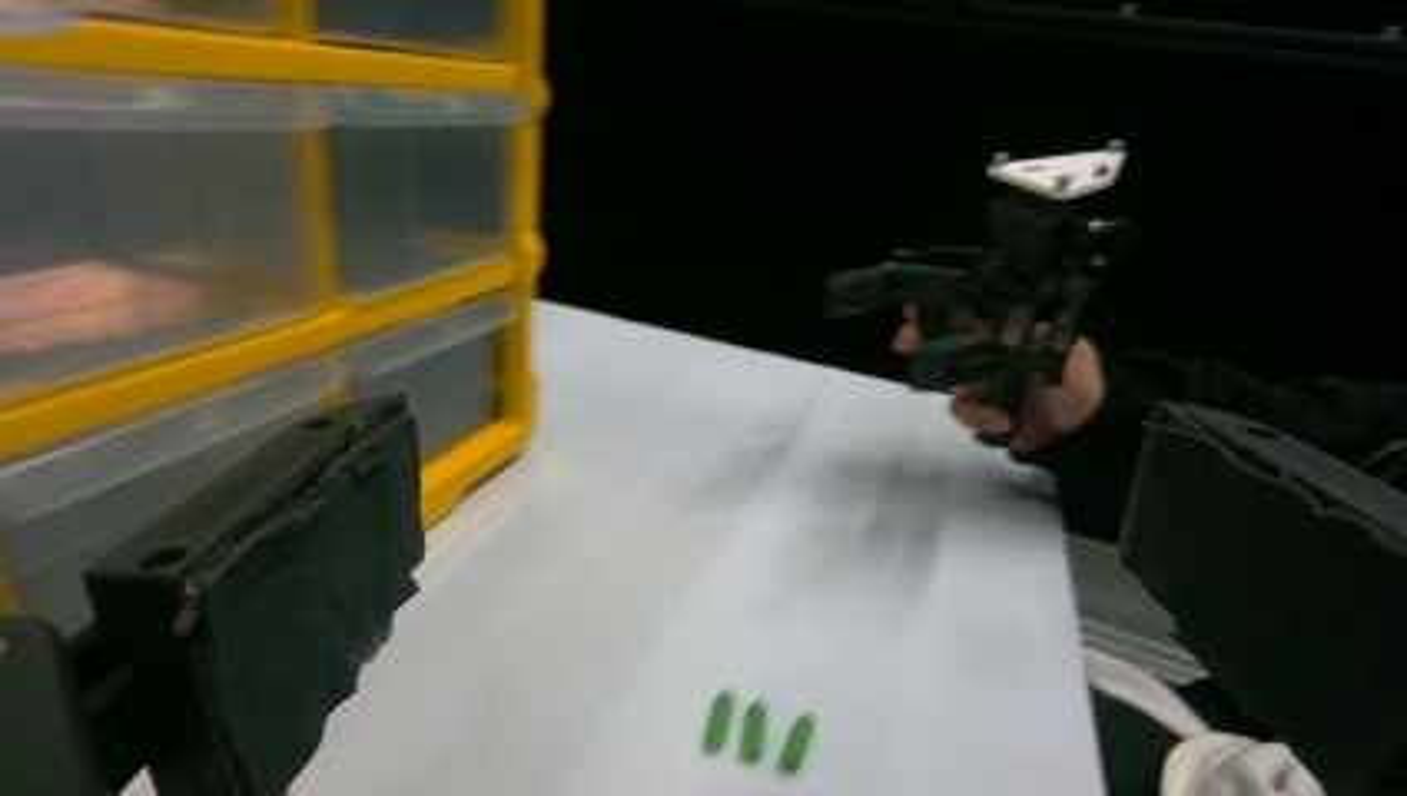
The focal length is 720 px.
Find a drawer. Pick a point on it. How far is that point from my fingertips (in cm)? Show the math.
Where the fingertips would meet: at (764, 446), depth ≈ 11.4 cm
Drawer: at (154, 207), depth ≈ 21.2 cm
Ahead = object depth − fingertip depth = 21.2 − 11.4 = 9.8 cm
Right of the fingertips ≈ -17.2 cm
Down from the fingertips ≈ -6.4 cm
Distance = √(ahead² + right² + down²) = √(9.8² + (-17.2)² + (-6.4)²) = 20.8 cm
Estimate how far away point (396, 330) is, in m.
0.311
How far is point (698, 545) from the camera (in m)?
0.375
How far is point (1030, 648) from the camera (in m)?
0.331
